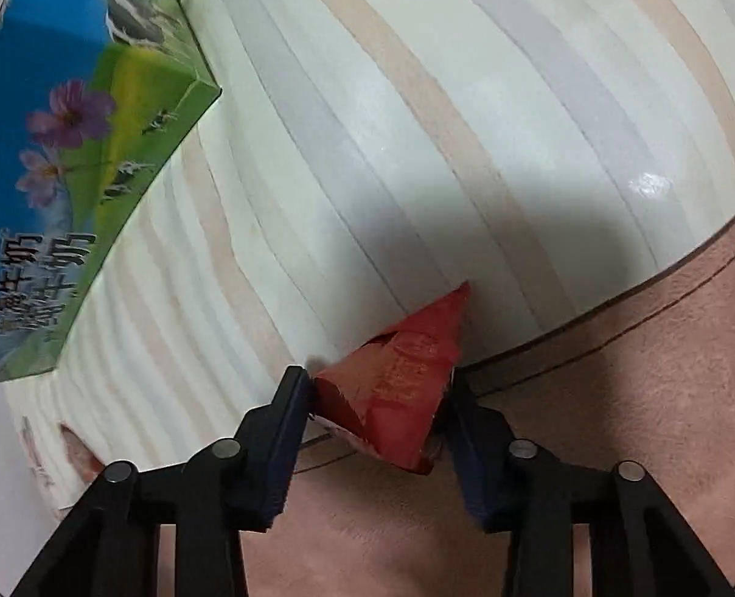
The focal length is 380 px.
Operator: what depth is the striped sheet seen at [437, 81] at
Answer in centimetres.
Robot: Somewhere near 10.3 cm.
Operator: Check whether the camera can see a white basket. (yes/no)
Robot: no
